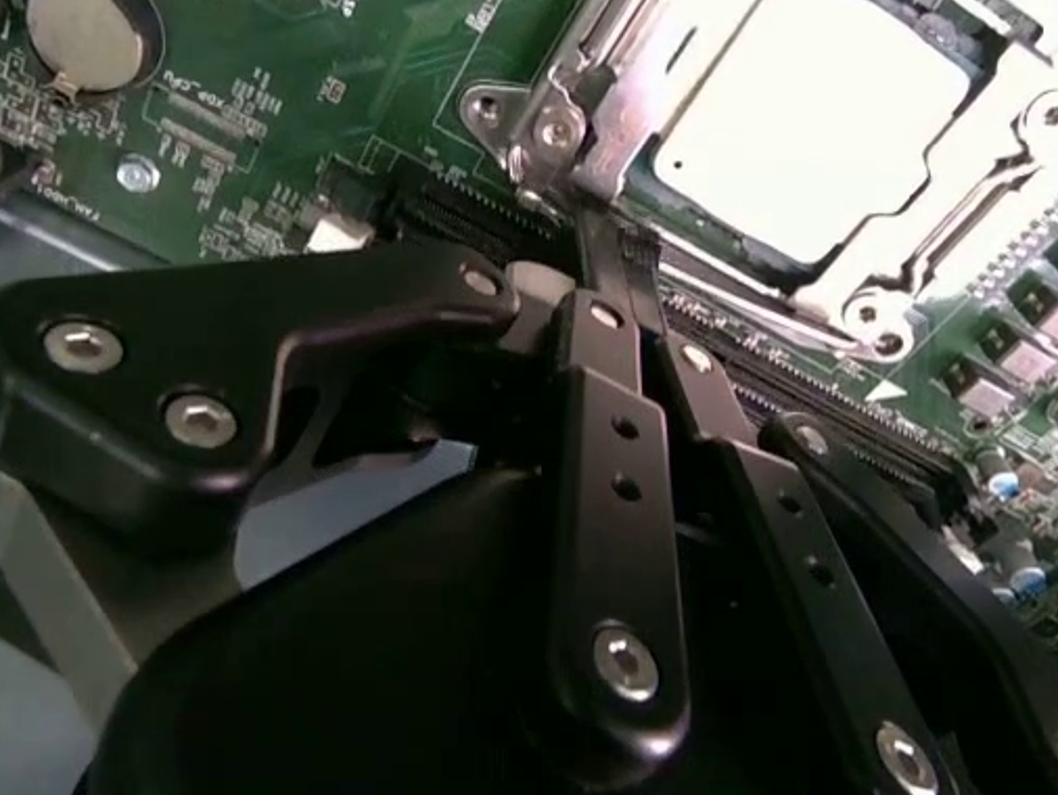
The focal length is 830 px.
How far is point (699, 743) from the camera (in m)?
0.07
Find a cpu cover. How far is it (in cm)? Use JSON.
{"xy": [592, 80], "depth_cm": 14.0}
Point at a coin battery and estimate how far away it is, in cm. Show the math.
Position in the image: (90, 34)
Opposite edges: (31, 50), (153, 5)
Apparent span = sqrt((153 - 31)^2 + (50 - 5)^2) = 130 px
Actual span ≈ 2.3 cm
Distance from the camera = focal length * actual span / apparent span = 830 * 2.3 / 130 = 14.7 cm
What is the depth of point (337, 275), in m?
0.10
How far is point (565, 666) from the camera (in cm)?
6.1
